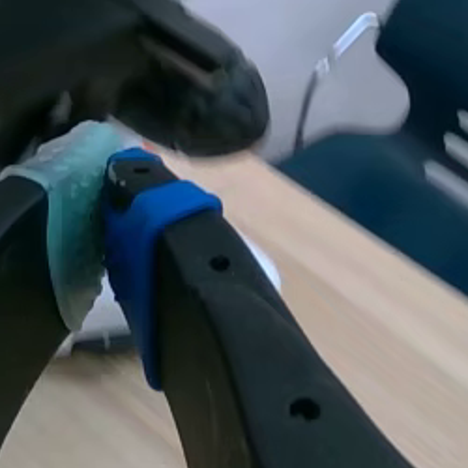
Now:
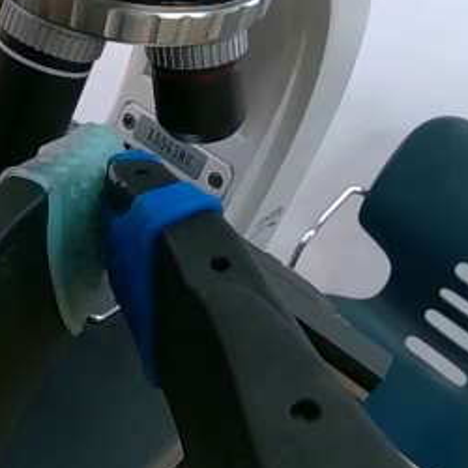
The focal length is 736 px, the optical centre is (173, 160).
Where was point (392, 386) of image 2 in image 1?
[408, 217]
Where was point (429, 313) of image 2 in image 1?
[447, 137]
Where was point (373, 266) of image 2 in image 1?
[391, 95]
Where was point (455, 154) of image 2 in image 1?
out of view
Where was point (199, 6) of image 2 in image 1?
out of view
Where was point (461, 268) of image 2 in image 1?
out of view
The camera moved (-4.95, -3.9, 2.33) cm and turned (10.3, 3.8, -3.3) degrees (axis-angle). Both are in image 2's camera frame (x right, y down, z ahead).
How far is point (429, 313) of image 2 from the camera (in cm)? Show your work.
Same point in image 1: (447, 137)
Lens distortion: small
With the camera's turn undone = (447, 137) rotated by (-10.3, -3.8, 3.3) degrees = (393, 284)
Parallax in x = 393 − 429 = -36 px
Pixels from centre = 393 − 173 = 220 px
Depth = (focal length × move right − pixels from centre × move ahead) ÷ parallax = (736 × (-4.95) − 220 × 2.33) ÷ (-36) = (-3643.2 − 512.6) ÷ (-36) = -4155.8 ÷ (-36) = 115.4 cm
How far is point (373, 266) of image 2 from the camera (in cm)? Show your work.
Same point in image 1: (391, 95)
Lens distortion: small
With the camera's turn undone = (391, 95) rotated by (-10.3, -3.8, 3.3) degrees = (339, 239)
Parallax in x = 339 − 373 = -34 px
Pixels from centre = 339 − 173 = 166 px
Depth = (focal length × move right − pixels from centre × move ahead) ÷ parallax = (736 × (-4.95) − 166 × 2.33) ÷ (-34) = (-3643.2 − 386.78) ÷ (-34) = -4029.98 ÷ (-34) = 118.5 cm
